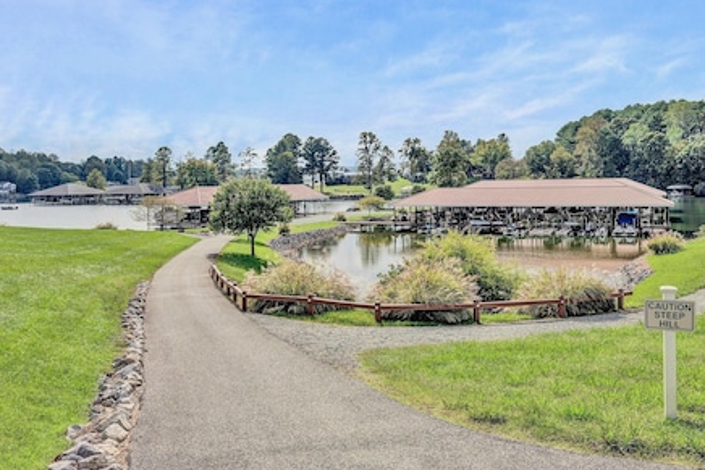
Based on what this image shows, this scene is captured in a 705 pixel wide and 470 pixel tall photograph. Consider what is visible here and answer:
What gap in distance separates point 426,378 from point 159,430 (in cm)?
406

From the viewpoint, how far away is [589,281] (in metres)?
16.2

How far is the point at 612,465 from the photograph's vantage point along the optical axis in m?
5.81

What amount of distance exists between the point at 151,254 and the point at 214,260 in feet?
11.8

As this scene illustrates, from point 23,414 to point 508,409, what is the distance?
6.64m

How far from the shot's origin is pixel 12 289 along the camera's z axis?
14.5m

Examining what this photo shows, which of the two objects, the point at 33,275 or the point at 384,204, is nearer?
the point at 33,275

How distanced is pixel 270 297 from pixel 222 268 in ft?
41.5

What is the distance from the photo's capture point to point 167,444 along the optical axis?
7.12 metres

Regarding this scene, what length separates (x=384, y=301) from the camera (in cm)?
1671

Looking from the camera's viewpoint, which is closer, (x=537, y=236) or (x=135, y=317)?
(x=135, y=317)

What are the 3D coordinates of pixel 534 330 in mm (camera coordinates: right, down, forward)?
(4337, 2256, 13256)

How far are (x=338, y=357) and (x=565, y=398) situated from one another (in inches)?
185

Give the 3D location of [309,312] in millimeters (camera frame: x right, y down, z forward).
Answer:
(-1204, 2190, 16052)

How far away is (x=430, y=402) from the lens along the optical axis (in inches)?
319

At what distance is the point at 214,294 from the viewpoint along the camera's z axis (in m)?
20.1

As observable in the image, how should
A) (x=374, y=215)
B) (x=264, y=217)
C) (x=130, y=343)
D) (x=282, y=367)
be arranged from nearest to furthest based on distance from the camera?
(x=282, y=367)
(x=130, y=343)
(x=264, y=217)
(x=374, y=215)

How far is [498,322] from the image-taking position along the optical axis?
14968 mm

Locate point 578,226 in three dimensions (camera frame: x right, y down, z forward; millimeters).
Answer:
(19182, -700, 46541)

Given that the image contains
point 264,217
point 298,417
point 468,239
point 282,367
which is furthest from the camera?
point 264,217

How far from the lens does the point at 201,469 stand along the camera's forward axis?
20.8 ft

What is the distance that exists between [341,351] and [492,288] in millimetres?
9533

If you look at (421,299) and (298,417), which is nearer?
(298,417)
